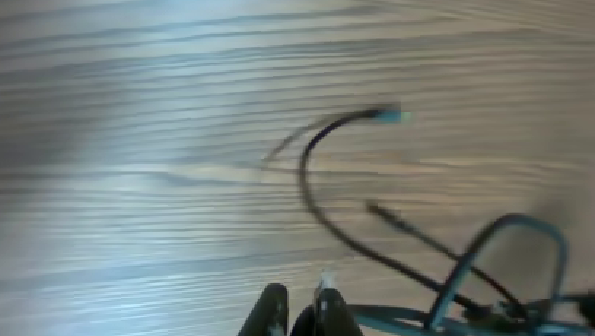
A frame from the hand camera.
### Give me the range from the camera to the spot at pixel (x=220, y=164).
Roughly 33.5 cm

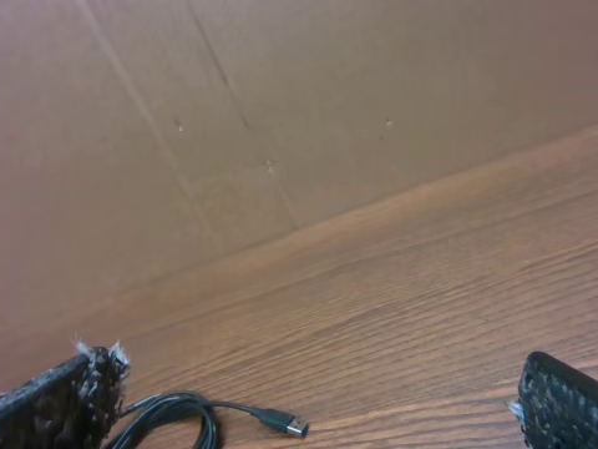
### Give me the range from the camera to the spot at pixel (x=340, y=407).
Roughly 32.0 cm

